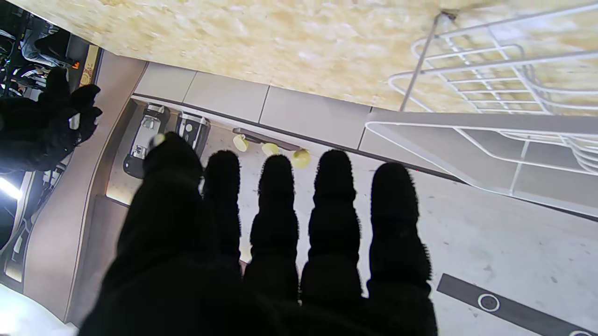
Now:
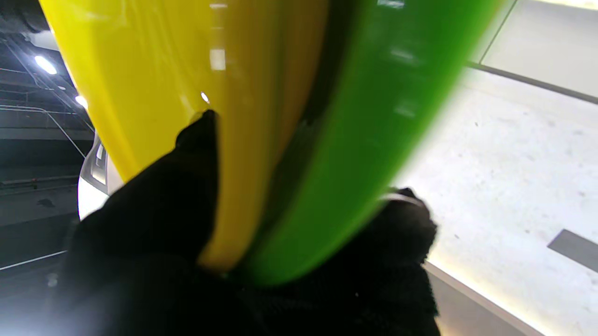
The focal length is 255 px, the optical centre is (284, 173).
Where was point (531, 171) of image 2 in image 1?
hidden
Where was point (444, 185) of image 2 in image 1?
hidden
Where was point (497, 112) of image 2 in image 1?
hidden
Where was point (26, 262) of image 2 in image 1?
out of view
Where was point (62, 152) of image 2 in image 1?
out of view
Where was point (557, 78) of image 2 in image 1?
[410, 158]
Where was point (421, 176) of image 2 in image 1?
hidden
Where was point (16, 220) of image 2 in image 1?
out of view
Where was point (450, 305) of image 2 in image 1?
out of view
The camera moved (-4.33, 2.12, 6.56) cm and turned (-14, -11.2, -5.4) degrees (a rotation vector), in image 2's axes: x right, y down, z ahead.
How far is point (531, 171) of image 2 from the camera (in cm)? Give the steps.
Match in image 1: hidden, so can't triangulate
Depth ≈ 38.4 cm
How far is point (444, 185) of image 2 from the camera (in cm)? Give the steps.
Match in image 1: hidden, so can't triangulate
Depth ≈ 44.9 cm
